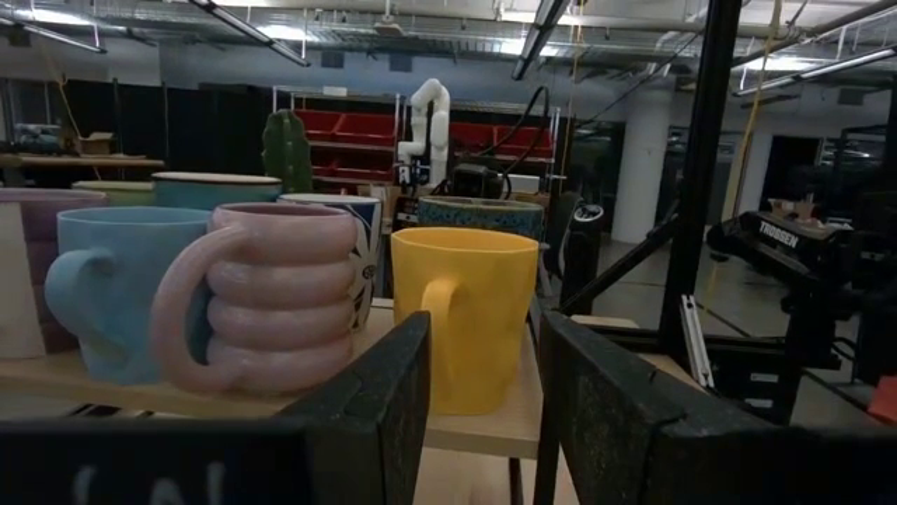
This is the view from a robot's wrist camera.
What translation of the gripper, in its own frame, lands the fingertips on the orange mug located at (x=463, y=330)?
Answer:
Left: 0.004 metres; down: 0.065 metres; forward: 0.119 metres.
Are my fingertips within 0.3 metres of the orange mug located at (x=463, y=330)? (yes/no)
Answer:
Yes.
